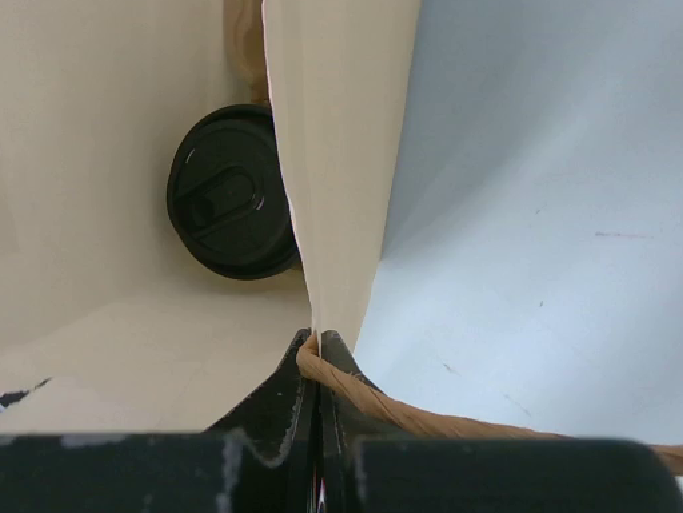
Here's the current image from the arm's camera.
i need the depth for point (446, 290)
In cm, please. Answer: 36.8cm
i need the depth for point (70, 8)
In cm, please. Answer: 21.9cm
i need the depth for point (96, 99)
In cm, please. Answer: 23.9cm
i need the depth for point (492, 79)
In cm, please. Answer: 33.4cm
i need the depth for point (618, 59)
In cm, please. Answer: 31.6cm
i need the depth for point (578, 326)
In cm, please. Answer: 35.1cm
